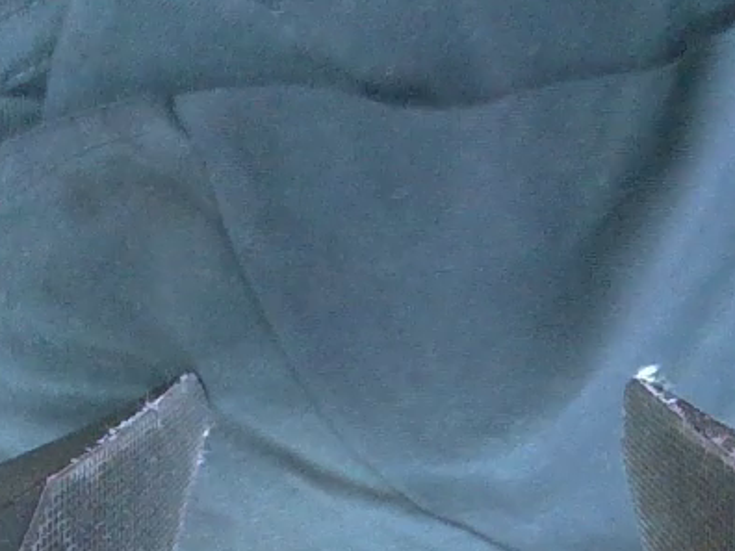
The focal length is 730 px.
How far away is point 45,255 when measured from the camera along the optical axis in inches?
5.37

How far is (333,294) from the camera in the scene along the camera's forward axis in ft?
0.499

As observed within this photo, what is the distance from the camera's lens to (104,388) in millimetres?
151

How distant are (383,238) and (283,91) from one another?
36mm

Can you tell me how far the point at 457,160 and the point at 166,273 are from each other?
0.061 metres

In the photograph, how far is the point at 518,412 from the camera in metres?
0.165

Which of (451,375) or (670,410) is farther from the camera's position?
(451,375)

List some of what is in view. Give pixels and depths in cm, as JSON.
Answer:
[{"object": "cloth", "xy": [422, 184], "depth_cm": 14.5}]

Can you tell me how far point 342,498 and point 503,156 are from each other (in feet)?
0.286

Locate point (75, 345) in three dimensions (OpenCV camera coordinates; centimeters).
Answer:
(-5.7, 1.4, 14.6)

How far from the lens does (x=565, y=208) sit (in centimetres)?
15.3

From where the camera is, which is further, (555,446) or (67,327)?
(555,446)

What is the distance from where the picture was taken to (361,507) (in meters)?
0.170

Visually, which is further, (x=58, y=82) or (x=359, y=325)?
(x=359, y=325)

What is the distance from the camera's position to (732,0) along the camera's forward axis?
0.455ft

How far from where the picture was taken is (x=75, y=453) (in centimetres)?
10.3

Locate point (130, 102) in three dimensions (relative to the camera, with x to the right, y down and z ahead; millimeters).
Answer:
(-40, -29, 127)

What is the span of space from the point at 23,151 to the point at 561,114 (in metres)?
0.099
